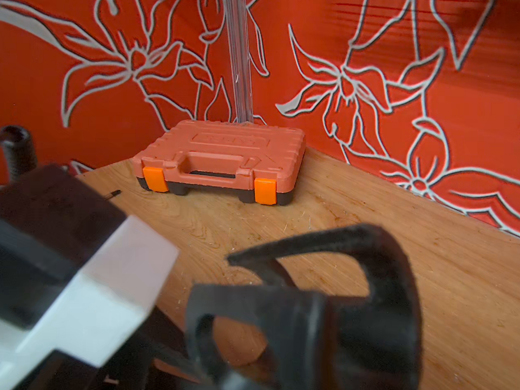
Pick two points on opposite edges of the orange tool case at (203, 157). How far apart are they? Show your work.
Physical size ≈ 27.4 cm
Edge pixels: (142, 150), (299, 169)
Size in pixels = √((299 − 142)² + (169 − 150)²) = 158 px
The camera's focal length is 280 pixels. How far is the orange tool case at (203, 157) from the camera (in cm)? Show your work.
Distance = focal length × physical size / size in pixels = 280 × 27.4 / 158 = 48.6 cm
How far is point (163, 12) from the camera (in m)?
0.564
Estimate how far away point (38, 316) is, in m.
0.075
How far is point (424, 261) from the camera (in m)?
0.373
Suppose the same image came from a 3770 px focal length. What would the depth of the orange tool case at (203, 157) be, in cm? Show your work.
Distance = focal length × physical size / size in pixels = 3770 × 27.4 / 158 = 653.8 cm
